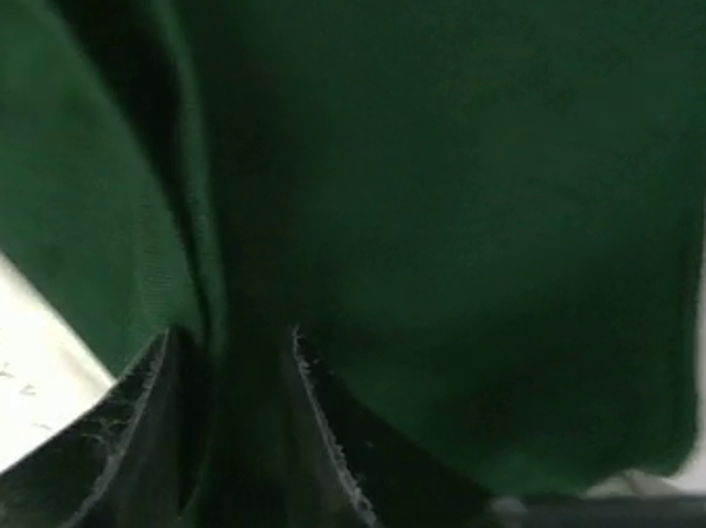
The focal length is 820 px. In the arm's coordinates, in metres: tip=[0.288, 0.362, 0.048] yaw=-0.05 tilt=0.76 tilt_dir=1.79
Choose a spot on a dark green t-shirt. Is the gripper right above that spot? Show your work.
Dark green t-shirt: at (320, 36)
Spot straight below the gripper: (247, 341)
Error right in the picture ≈ 0.014 m
Error up in the picture ≈ 0.059 m
Picture right, in the arm's axes = (cos(yaw), sin(yaw)) = (cos(-0.05), sin(-0.05)) = (0.999, -0.050)
Picture up, in the arm's axes = (-sin(yaw), cos(yaw)) = (0.050, 0.999)
Move = error right × picture right + error up × picture up = 0.014 × (0.999, -0.050) + 0.059 × (0.050, 0.999) = (0.017, 0.058) m
Target = tip + move = (0.288, 0.362) + (0.017, 0.058) = (0.305, 0.420) m
Distance to move = √(0.017² + 0.058²) = 0.060 m
Lined up (within 0.02 m)? 0.060 ≥ 0.02, so no
